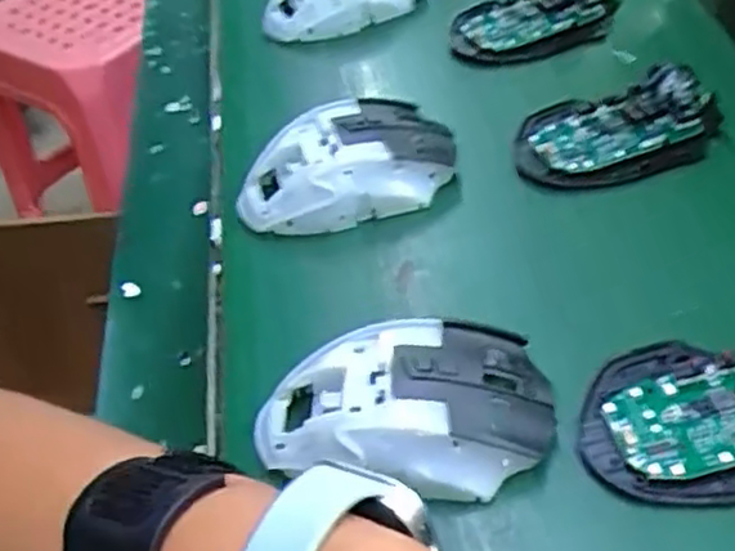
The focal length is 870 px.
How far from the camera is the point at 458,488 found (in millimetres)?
322

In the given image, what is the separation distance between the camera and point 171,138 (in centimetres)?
51.3

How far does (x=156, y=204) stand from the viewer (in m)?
0.469

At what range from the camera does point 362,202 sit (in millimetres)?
434

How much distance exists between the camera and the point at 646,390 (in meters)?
0.343

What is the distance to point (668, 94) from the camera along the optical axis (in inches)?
18.48

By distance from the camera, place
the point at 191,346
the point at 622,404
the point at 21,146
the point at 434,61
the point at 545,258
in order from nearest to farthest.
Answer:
the point at 622,404 < the point at 191,346 < the point at 545,258 < the point at 434,61 < the point at 21,146

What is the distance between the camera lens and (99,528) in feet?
0.794

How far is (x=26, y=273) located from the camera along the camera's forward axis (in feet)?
3.534

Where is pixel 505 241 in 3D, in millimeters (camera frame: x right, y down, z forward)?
(70, -17, 439)

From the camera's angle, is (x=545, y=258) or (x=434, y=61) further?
(x=434, y=61)

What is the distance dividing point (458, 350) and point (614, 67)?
10.99 inches

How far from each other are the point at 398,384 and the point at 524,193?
16.5cm

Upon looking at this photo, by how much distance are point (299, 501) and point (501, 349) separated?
5.56 inches

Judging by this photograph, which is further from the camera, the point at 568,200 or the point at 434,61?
the point at 434,61

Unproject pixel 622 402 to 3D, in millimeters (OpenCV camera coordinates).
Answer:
(101, 50, 341)

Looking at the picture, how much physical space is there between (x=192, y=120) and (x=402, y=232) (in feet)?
0.539

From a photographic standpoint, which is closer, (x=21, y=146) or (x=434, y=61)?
(x=434, y=61)

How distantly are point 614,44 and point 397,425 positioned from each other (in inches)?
13.18

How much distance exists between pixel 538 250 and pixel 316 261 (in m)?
0.114

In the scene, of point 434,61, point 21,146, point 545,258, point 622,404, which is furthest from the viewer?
point 21,146

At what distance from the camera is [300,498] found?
230 mm

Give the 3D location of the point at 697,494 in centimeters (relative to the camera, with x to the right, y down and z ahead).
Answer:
(12.3, 8.2, 32.0)
